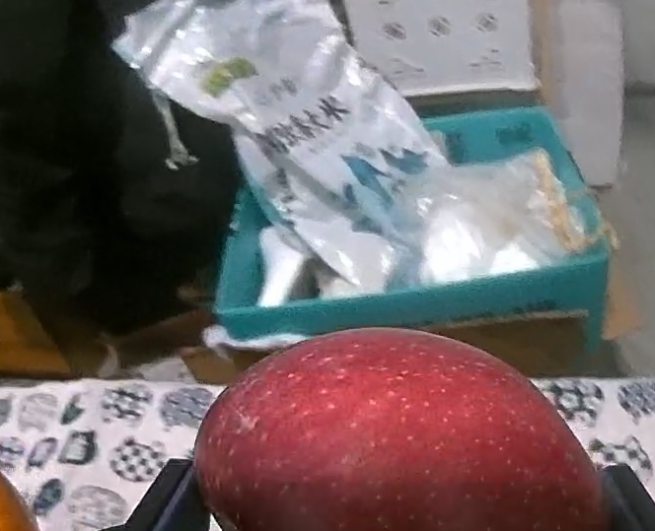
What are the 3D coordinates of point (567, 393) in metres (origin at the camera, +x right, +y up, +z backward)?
(0.145, -0.077, -0.343)

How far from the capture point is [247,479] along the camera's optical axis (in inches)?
3.66

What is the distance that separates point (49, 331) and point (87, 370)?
115mm

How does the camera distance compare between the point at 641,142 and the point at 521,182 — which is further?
the point at 641,142

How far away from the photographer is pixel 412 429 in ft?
0.29

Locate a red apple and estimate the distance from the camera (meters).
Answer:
(404, 516), 0.082 meters

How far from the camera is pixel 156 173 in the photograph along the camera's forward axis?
68.4 centimetres

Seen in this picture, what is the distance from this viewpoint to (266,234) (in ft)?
2.17

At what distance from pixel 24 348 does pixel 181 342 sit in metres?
0.32

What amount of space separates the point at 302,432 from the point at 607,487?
0.06 metres

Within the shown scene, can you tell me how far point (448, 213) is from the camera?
53.4 cm

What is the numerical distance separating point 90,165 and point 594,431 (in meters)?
0.59

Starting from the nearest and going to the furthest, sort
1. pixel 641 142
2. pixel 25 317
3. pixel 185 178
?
pixel 185 178 < pixel 25 317 < pixel 641 142

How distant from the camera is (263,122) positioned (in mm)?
538

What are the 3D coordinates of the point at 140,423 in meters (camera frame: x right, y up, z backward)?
(-0.136, -0.110, -0.412)

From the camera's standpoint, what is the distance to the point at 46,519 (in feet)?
1.17

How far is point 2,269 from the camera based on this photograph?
0.74 meters

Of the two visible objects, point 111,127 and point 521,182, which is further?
point 111,127
